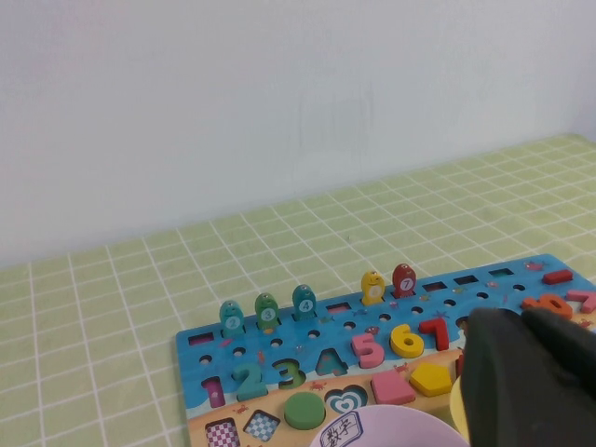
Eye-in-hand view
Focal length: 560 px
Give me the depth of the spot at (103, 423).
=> 49.3 centimetres
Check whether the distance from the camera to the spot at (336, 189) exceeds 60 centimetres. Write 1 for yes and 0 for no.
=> 1
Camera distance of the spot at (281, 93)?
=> 78.9 centimetres
